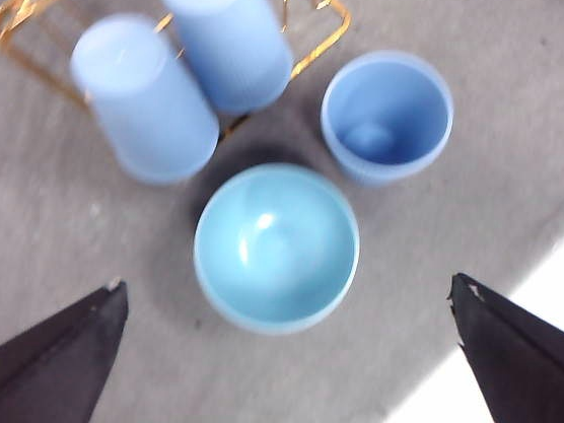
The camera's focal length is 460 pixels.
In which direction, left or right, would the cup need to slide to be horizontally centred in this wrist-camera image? left
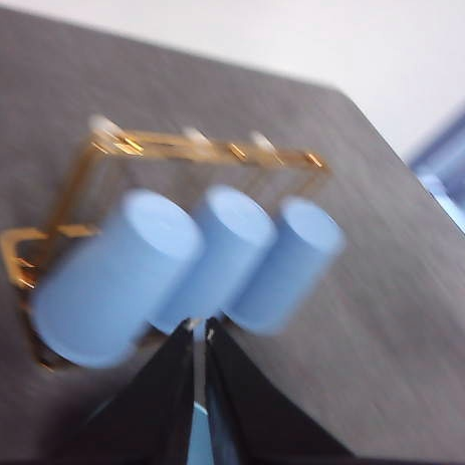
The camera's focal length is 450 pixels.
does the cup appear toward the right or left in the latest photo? left
